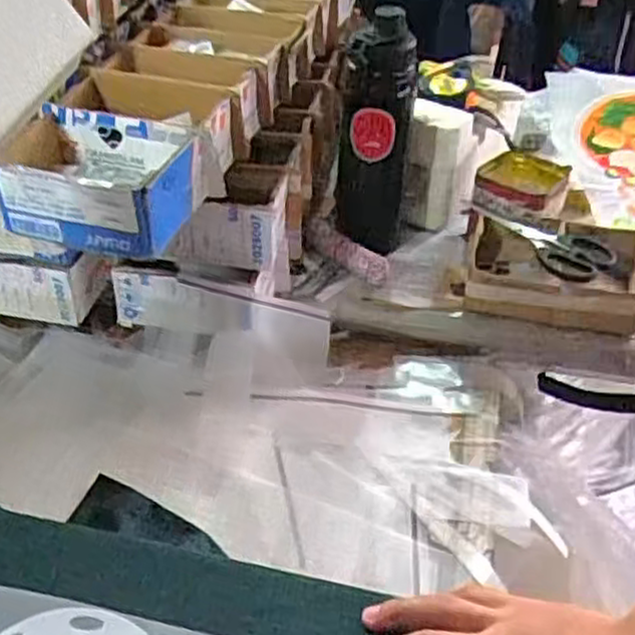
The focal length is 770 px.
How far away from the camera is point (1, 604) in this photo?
0.49m

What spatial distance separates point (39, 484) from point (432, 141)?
0.56 metres

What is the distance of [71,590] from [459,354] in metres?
0.49

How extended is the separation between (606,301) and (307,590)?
464 millimetres

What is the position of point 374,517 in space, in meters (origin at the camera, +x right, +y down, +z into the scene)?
(0.050, 0.176, 0.695)

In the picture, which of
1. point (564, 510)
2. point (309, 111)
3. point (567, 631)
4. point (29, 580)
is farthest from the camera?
point (564, 510)

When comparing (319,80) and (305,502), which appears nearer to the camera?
(305,502)

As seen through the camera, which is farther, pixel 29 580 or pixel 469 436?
pixel 469 436

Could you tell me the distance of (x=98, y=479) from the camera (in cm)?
70.5

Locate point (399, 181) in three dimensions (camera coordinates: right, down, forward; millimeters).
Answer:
(99, -166, 935)

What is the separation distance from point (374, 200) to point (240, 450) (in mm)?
386

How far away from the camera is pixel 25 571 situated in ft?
1.67

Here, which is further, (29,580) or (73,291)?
(73,291)

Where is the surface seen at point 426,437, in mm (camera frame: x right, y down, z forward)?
(105, 116, 760)

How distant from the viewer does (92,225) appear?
646 millimetres

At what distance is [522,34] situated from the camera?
5.244ft

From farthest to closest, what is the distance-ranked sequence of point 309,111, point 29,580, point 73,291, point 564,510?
point 564,510, point 309,111, point 73,291, point 29,580

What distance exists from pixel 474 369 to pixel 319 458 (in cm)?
20.7

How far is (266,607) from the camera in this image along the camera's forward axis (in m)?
0.49

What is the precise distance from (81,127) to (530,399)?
2.734ft

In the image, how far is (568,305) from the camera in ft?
2.66

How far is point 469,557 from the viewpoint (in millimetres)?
665

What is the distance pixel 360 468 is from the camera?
0.72 meters
